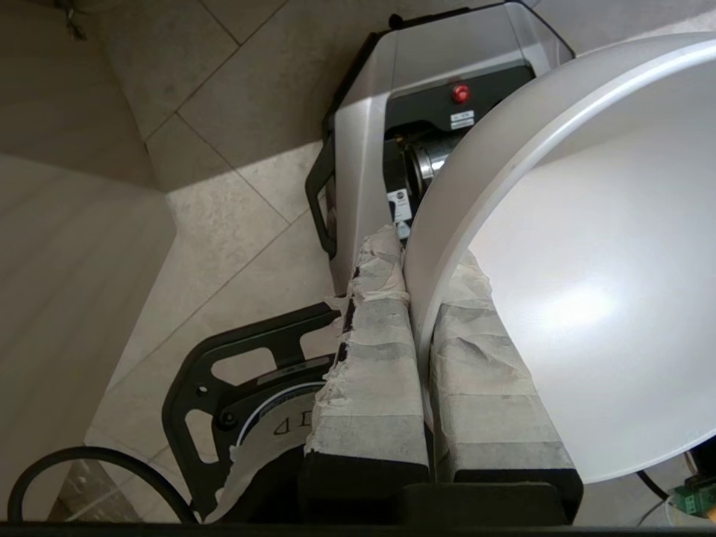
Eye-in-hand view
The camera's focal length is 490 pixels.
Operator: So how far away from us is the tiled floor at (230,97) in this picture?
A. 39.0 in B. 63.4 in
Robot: A
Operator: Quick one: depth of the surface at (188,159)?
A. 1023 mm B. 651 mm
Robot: A
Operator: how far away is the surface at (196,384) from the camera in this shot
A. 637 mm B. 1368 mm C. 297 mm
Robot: C
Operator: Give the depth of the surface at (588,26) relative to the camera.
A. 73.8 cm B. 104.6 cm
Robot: B
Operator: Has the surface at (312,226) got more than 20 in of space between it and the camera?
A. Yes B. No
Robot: A
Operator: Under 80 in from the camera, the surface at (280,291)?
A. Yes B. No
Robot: A
